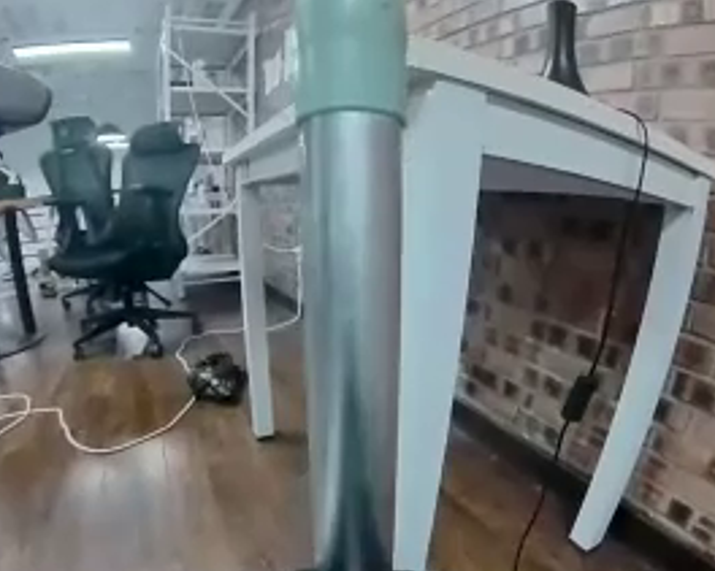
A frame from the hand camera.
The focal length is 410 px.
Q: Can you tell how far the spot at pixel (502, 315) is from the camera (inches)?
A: 40.4 inches
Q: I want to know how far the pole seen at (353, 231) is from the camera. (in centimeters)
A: 9.8 centimeters
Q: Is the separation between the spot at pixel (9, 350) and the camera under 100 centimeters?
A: no
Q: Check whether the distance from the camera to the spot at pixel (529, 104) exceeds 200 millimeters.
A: yes
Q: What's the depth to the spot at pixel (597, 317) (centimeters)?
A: 78.6 centimeters
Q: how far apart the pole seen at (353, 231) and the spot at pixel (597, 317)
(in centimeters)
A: 85.4 centimeters
